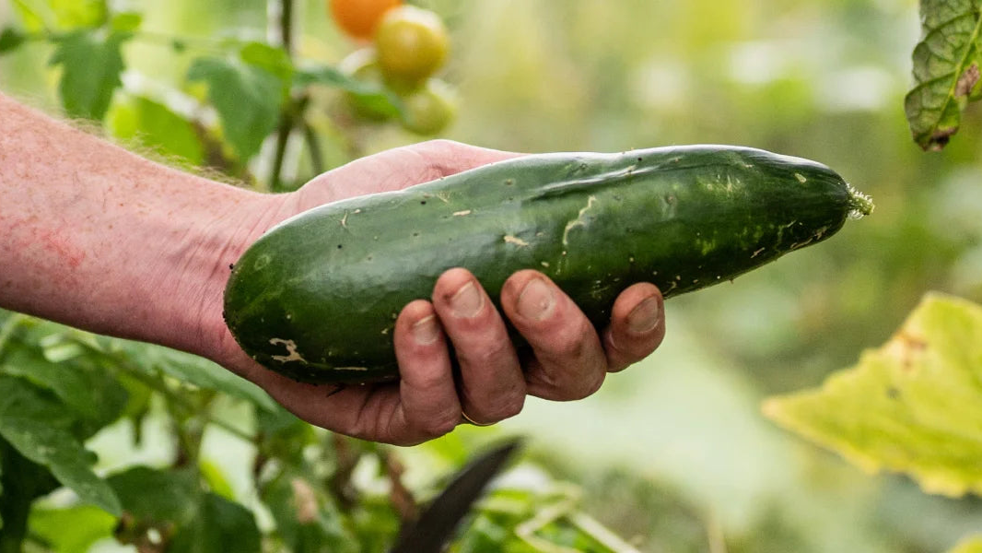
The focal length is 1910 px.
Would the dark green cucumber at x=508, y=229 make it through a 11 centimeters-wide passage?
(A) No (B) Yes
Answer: (B) Yes
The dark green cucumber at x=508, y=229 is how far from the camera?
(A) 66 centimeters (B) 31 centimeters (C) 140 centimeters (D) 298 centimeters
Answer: (A) 66 centimeters
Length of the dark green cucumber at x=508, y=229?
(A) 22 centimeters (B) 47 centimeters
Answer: (A) 22 centimeters
